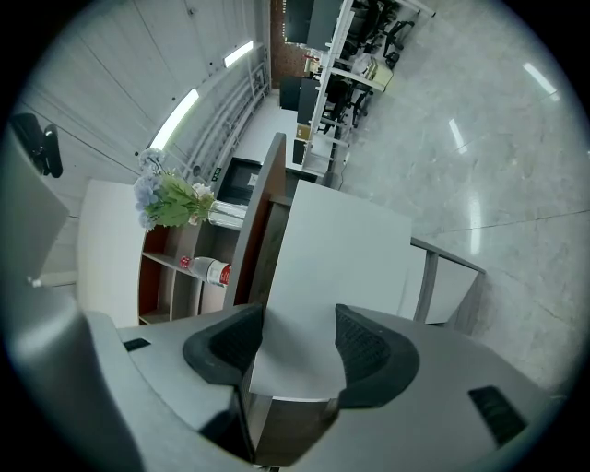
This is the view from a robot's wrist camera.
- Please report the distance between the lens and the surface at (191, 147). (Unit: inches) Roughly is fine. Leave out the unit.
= 78
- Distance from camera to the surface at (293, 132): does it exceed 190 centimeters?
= yes
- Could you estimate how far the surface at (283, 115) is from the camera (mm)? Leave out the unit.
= 3436
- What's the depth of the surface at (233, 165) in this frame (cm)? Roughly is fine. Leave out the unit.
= 337
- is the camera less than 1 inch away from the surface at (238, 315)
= no
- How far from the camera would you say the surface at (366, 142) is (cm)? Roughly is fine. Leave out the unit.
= 149
